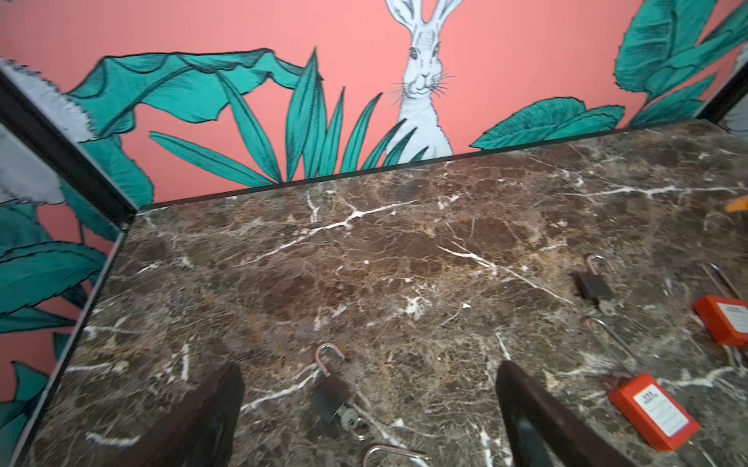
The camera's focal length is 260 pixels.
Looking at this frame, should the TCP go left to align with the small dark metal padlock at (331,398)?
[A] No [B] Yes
B
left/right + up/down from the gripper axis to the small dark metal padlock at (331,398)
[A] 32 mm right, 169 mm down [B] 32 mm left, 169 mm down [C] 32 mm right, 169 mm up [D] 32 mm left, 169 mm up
B
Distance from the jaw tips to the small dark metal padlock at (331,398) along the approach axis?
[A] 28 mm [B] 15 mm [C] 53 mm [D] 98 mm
D
